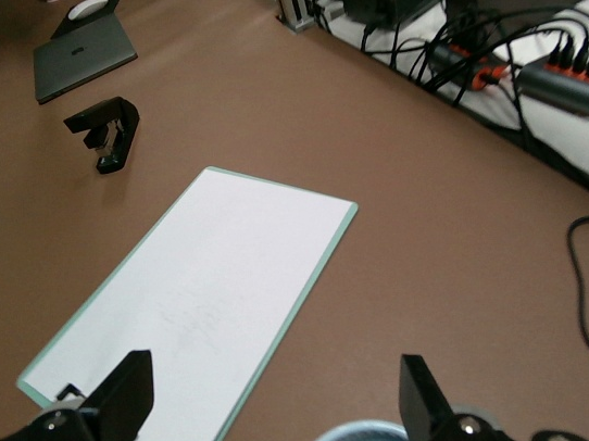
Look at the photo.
Operator: Is point x=438, y=122 farther from the camera than point x=492, y=280?
Robot: yes
Operator: does point x=522, y=39 exceed 400 mm in distance from the camera
Robot: yes
Operator: Camera distance of point x=339, y=110 in millimeters? Digits only.
Robot: 558
Operator: How much farther away does point x=175, y=38 sit than point x=59, y=165 in millimeters? Digits only.
Robot: 207
Operator: the depth at point x=321, y=433 in millimeters? Digits only.
Robot: 308
